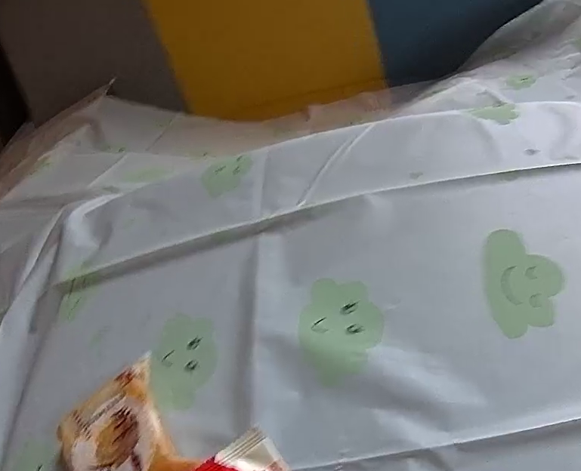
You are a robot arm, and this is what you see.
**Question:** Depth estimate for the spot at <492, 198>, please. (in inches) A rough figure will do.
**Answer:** 10 inches

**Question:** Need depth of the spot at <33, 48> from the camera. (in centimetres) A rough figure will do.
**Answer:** 85 centimetres

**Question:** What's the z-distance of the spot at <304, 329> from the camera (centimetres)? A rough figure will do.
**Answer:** 24 centimetres

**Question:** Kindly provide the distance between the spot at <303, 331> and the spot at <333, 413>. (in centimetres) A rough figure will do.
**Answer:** 5 centimetres

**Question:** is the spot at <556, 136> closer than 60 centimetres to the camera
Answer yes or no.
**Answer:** Yes

